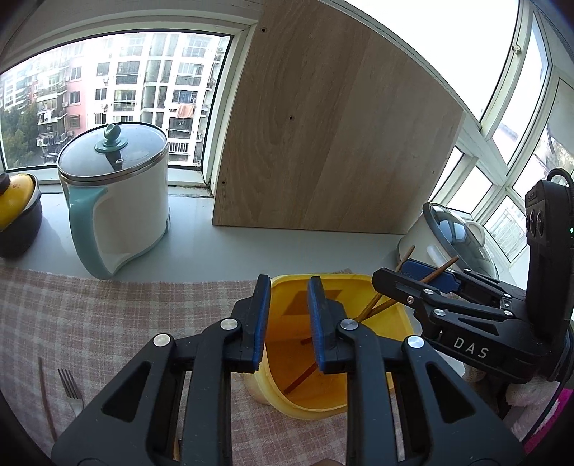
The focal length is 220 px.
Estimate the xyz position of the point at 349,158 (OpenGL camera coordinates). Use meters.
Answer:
(0.111, 0.124, -0.379)

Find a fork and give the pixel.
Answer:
(70,388)

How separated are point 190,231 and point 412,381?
36.5 centimetres

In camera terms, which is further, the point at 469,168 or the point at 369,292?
the point at 469,168

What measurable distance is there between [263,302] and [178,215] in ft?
1.09

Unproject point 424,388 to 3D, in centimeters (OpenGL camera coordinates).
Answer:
(4.0, -4.7, -4.2)

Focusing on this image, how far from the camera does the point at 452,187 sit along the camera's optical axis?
0.74 meters

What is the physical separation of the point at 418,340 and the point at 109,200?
0.27 meters

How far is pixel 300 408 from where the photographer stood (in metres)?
0.10

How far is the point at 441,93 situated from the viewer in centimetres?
33.7

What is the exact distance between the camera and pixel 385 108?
333 millimetres

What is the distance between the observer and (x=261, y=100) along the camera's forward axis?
0.28 meters

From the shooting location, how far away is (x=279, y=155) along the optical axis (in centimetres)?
33.6

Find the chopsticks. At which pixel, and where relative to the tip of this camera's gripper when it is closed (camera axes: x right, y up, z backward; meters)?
(382,307), offset (0.085, -0.038, -0.045)

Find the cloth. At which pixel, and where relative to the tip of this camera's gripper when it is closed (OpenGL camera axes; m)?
(125, 322), offset (-0.201, -0.085, -0.070)

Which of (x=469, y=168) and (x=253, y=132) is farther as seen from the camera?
(x=469, y=168)

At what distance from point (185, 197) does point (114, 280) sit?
0.718ft

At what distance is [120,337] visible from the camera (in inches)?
7.25

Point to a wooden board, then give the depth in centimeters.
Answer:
(323, 143), 34.6 centimeters

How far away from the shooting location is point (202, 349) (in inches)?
2.48

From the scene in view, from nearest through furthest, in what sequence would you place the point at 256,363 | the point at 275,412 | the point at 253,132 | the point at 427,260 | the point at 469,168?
the point at 256,363 < the point at 275,412 < the point at 253,132 < the point at 427,260 < the point at 469,168
